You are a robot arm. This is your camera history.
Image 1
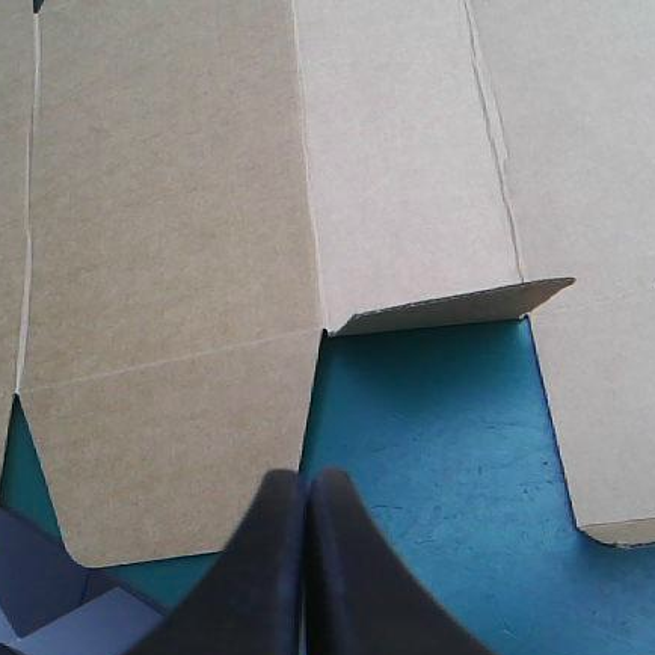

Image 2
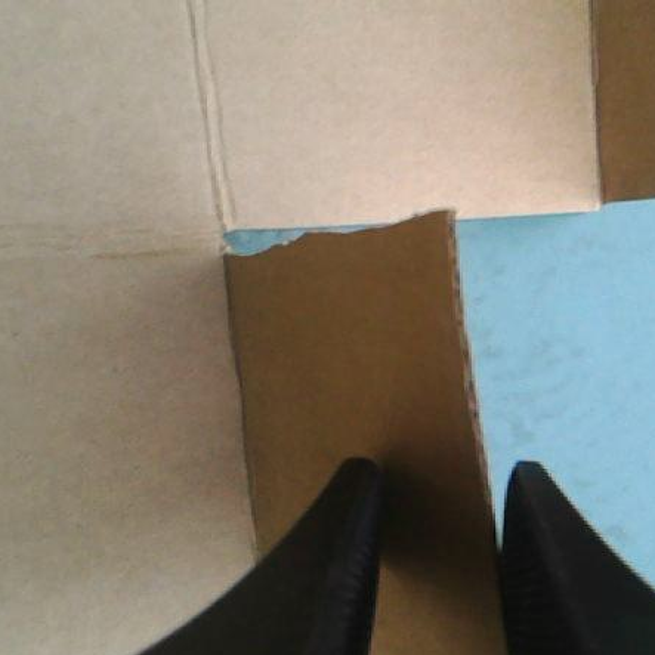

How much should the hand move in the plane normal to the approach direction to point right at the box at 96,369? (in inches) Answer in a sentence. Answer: The horizontal and vertical correction to target the box at 96,369 is 2.8 inches left and 0.4 inches up.
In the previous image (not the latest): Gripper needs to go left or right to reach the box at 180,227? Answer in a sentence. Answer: The side of the gripper that the box at 180,227 is on is the left.
